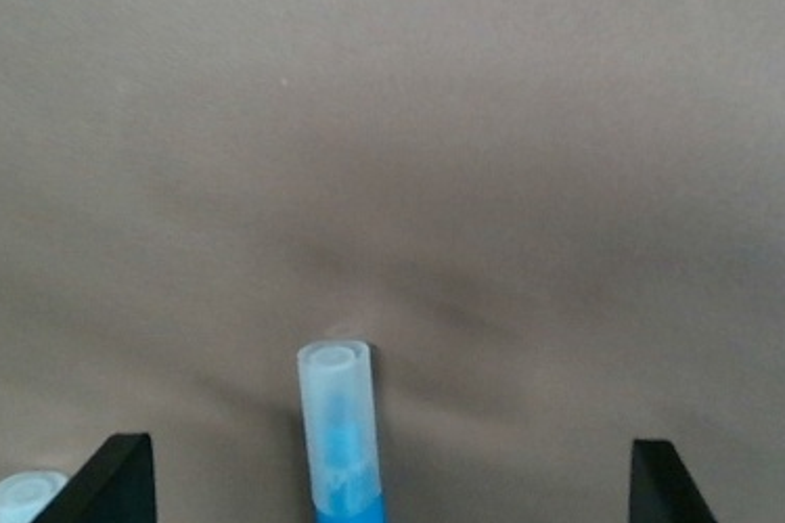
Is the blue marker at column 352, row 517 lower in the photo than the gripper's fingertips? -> yep
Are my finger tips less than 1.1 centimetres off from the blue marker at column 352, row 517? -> nope
